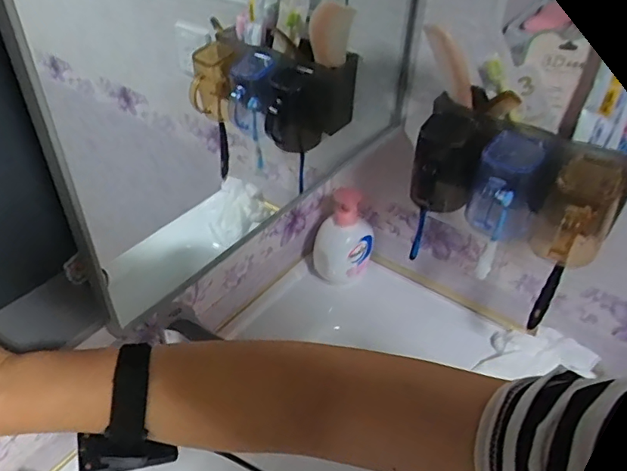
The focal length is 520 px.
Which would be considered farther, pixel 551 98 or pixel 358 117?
pixel 358 117

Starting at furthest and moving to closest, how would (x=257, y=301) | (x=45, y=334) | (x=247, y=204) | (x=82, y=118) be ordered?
(x=82, y=118)
(x=247, y=204)
(x=257, y=301)
(x=45, y=334)

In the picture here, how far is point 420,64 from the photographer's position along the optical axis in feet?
2.378

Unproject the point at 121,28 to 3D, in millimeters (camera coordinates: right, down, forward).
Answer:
(-436, -469, 1138)

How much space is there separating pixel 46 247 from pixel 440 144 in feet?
1.380

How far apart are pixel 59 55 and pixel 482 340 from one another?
126.1 centimetres

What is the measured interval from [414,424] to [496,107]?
40.2cm

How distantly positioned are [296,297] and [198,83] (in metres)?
0.376

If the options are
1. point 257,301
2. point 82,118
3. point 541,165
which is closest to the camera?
point 541,165

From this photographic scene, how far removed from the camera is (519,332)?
0.805m

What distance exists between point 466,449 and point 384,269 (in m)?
0.608

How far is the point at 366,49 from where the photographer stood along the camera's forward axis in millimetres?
754

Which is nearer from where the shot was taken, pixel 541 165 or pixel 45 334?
pixel 45 334

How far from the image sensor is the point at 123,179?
1405mm

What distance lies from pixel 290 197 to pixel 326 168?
0.140 meters

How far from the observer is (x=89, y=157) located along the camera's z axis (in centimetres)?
141.2

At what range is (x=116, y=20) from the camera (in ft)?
3.733

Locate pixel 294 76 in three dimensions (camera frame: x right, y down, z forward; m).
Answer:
(-0.027, -0.219, 0.711)

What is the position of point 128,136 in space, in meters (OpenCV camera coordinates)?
(-0.478, -0.255, 1.296)

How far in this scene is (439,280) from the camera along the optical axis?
873 mm

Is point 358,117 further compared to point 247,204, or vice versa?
point 247,204

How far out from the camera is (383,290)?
33.81 inches

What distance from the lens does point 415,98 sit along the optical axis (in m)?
0.739
